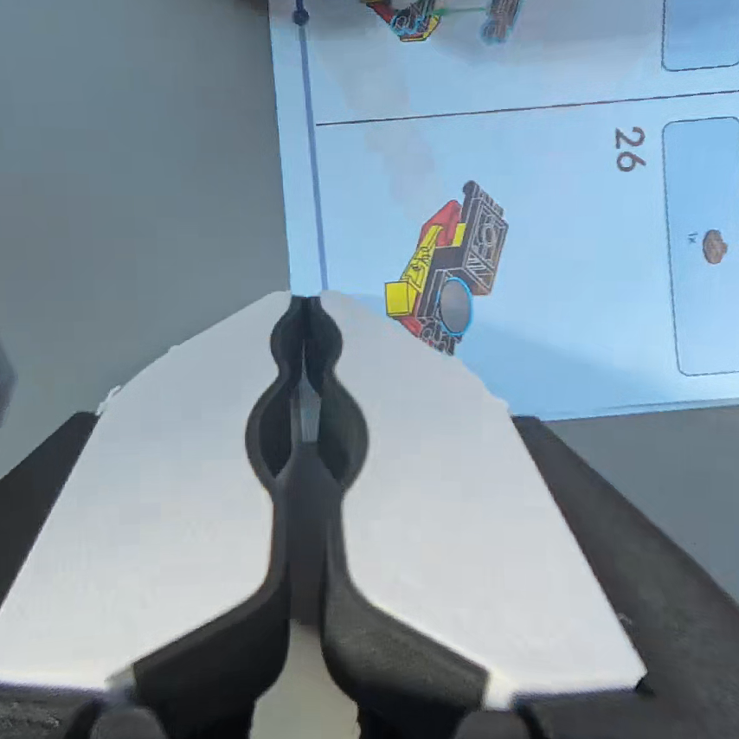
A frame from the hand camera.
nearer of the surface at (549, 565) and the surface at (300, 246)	surface at (549, 565)
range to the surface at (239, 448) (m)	0.09
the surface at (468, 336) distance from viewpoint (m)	0.15
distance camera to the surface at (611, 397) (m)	0.16
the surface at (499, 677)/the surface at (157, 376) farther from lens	surface at (157, 376)
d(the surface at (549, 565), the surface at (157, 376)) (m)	0.06
